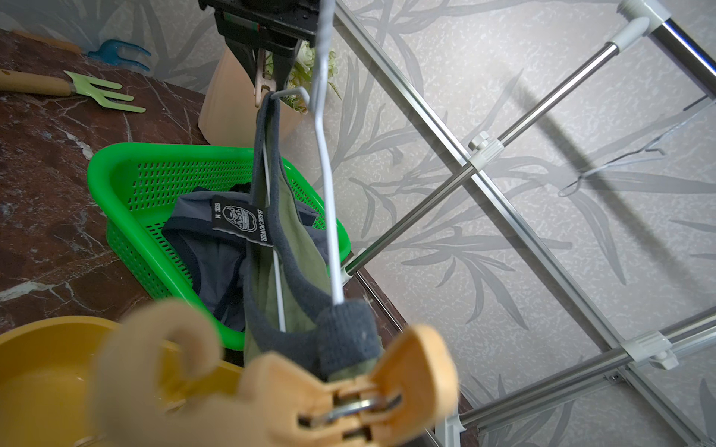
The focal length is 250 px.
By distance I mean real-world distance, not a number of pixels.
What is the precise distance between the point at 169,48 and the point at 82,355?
661mm

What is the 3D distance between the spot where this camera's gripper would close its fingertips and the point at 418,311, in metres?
0.715

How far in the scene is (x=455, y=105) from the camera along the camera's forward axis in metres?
0.625

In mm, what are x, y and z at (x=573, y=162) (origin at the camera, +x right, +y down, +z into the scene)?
(511, -134, 572)

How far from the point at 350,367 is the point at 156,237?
1.205 ft

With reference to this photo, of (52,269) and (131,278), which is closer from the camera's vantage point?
(52,269)

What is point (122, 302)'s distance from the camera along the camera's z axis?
27.1 centimetres

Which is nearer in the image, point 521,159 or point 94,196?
point 94,196

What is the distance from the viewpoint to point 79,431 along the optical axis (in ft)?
0.651

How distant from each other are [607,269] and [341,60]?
81.8 cm

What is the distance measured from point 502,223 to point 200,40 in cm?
87.9

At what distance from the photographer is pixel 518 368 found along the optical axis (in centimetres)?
69.3

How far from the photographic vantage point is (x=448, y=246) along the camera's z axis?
2.283 ft

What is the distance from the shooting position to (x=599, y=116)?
1.781ft

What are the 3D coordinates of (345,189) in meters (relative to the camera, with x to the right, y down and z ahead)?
(-0.014, -0.100, 0.757)

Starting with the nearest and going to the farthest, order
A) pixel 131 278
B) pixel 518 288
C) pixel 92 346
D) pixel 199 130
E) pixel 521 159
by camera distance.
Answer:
pixel 92 346 < pixel 131 278 < pixel 199 130 < pixel 521 159 < pixel 518 288

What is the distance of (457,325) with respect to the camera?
2.383 ft

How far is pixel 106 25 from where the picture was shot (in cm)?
48.9

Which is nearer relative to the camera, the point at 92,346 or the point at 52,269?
the point at 92,346

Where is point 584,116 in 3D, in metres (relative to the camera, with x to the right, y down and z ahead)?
(0.516, -0.224, 0.551)

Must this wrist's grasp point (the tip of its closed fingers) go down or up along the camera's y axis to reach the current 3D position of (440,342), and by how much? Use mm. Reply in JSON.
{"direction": "up", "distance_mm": 24}

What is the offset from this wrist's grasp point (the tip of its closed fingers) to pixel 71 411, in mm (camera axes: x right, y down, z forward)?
(-224, 89, 106)

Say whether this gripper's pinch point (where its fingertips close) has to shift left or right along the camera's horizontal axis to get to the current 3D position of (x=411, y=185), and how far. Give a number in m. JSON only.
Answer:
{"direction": "right", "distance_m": 0.170}

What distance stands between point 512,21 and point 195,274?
30.50 inches

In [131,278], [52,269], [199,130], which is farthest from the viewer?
[199,130]

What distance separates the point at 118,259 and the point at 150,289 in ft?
0.178

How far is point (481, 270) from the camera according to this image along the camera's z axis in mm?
680
